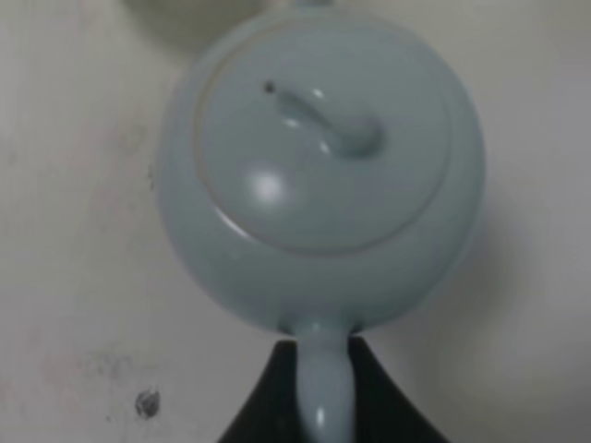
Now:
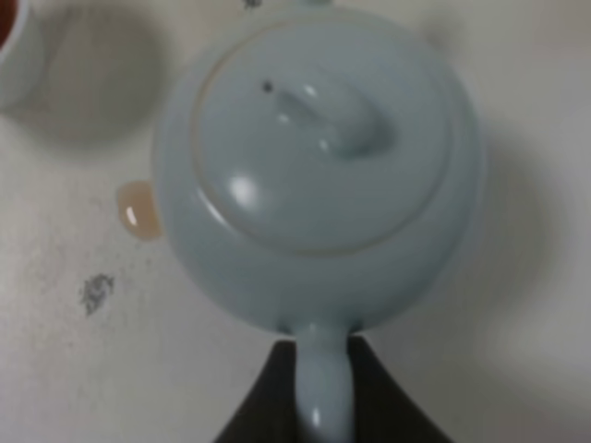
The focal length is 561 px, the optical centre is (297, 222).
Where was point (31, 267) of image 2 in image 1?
[114, 138]
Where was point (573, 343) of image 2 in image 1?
[493, 312]
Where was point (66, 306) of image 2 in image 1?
[135, 177]
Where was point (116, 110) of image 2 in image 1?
[213, 33]
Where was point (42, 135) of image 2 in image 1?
[147, 32]
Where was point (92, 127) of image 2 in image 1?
[190, 40]
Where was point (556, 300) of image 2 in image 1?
[492, 279]
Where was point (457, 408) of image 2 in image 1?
[402, 333]
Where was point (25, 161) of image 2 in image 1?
[128, 50]
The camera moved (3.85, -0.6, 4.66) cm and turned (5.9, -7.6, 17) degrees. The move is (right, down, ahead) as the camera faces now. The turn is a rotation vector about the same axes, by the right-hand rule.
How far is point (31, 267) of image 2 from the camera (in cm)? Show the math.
Match in image 1: (114, 138)
Lens distortion: small
With the camera's turn undone = (114, 138) rotated by (-5.9, 7.6, -17) degrees = (186, 242)
Disparity in x = 186 - 31 = 155 px
Pixels from centre = 186 - 297 = -111 px
Depth = (focal length · move right - pixels from centre · move ahead) / disparity = (561 · 3.85 - (-111) · 4.66) / 155 = (2159.85 - (-517.26)) / 155 = 2677.11 / 155 = 17.3 cm
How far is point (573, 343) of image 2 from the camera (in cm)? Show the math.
Match in image 1: (493, 312)
Lens distortion: small
With the camera's turn undone = (493, 312) rotated by (-5.9, 7.6, -17) degrees = (613, 301)
Disparity in y = 301 - 343 = -42 px
Pixels from centre = 301 - 222 = 79 px
Depth = (focal length · move down - pixels from centre · move ahead) / disparity = (561 · (-0.6) - 79 · 4.66) / (-42) = (-336.6 - 368.14) / (-42) = -704.74 / (-42) = 16.8 cm
